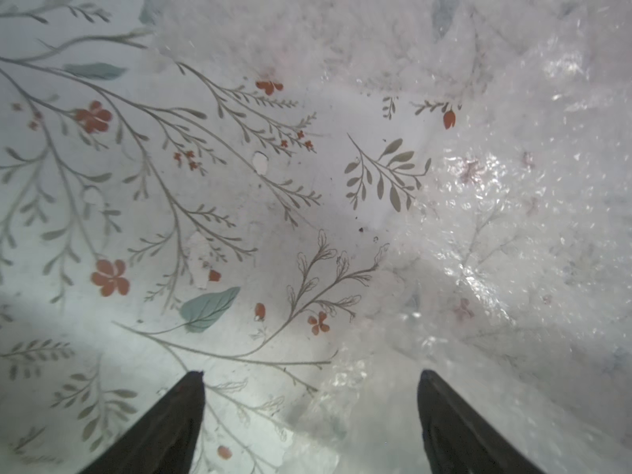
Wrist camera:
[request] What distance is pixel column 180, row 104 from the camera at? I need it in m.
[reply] Approximately 0.138 m.
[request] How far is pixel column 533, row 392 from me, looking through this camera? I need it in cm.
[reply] Approximately 15.5 cm.
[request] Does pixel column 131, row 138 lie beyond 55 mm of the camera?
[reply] Yes.
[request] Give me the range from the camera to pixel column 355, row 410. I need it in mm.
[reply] Approximately 145 mm.
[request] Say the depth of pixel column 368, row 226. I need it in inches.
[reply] Approximately 5.8 in.
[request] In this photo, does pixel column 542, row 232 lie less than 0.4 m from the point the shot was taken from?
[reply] Yes.
